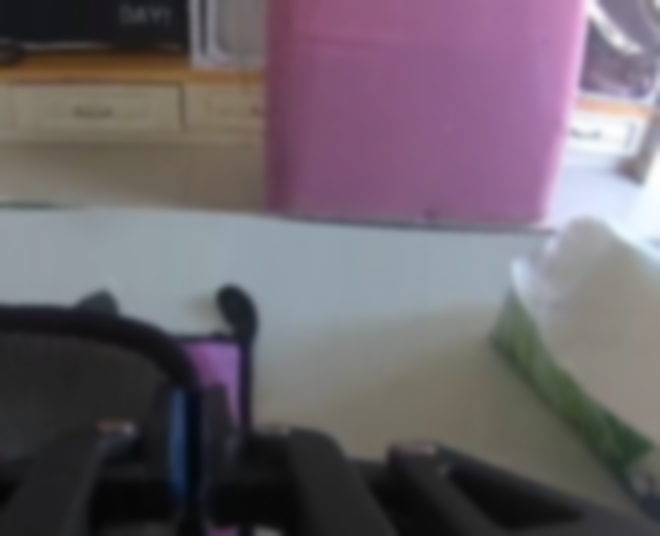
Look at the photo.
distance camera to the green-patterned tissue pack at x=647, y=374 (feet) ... 0.9
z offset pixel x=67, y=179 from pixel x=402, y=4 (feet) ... 1.0
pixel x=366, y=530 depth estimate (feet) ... 0.2
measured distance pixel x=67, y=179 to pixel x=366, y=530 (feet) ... 5.7
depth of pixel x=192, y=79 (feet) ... 5.5
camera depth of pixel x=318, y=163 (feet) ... 5.0
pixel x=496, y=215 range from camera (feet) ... 5.5
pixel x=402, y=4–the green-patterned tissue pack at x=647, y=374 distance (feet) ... 4.0
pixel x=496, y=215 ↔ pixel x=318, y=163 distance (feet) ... 1.7
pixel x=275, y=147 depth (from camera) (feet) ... 5.0
